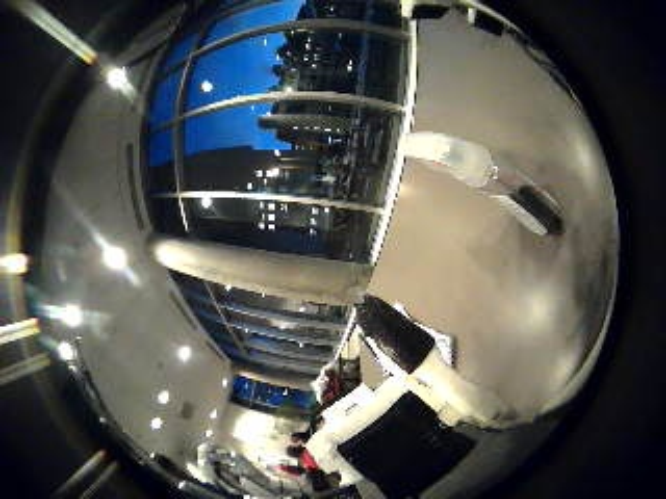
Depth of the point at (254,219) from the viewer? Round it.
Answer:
3.2 m.
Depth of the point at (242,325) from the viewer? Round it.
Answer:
3.8 m.
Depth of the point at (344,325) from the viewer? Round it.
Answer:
3.4 m.
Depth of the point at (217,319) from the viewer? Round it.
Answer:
3.6 m.
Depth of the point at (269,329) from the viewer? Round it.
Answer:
3.8 m.
